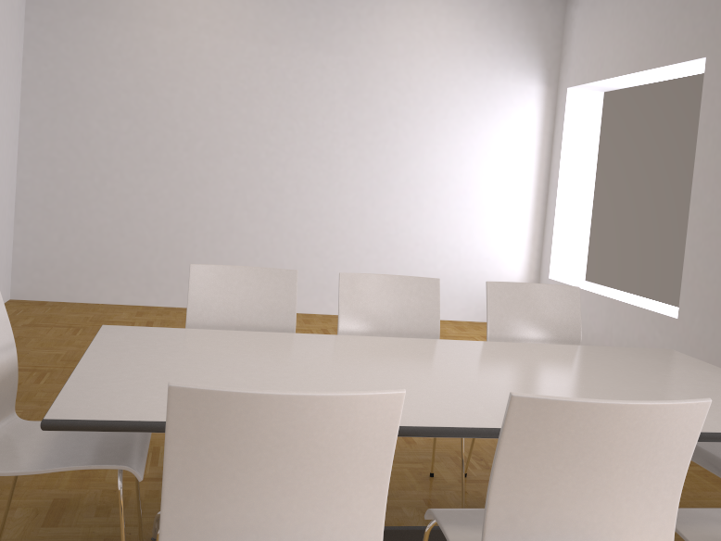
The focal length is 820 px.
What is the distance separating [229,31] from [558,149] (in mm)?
3468

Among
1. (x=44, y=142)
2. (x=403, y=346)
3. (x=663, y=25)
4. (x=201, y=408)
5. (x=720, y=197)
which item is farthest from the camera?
(x=44, y=142)

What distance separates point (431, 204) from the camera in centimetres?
829

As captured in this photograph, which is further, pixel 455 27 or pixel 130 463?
pixel 455 27

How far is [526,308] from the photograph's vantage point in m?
3.89

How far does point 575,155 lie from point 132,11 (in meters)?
4.53

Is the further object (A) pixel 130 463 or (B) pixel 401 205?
(B) pixel 401 205

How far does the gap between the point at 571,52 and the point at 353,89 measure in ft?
7.28

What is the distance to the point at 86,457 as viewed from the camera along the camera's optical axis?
241cm

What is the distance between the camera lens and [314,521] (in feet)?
5.70

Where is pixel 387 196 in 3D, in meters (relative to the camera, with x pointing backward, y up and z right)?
(-8.19, 0.74, 0.27)

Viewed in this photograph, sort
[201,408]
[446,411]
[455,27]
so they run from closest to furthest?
1. [201,408]
2. [446,411]
3. [455,27]

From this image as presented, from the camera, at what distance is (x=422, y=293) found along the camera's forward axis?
3791 mm

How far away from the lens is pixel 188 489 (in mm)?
1686

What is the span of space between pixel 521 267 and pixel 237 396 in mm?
7221

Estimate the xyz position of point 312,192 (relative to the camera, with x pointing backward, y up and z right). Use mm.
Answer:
(-8044, 769, -468)

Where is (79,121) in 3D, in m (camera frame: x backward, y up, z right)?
(-7.55, 1.37, -2.59)

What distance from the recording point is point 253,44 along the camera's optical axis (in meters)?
7.77

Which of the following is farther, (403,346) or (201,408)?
(403,346)

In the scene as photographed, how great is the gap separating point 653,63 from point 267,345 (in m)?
4.93

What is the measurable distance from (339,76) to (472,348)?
523cm

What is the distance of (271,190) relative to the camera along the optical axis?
796cm

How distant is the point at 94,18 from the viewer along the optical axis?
747cm
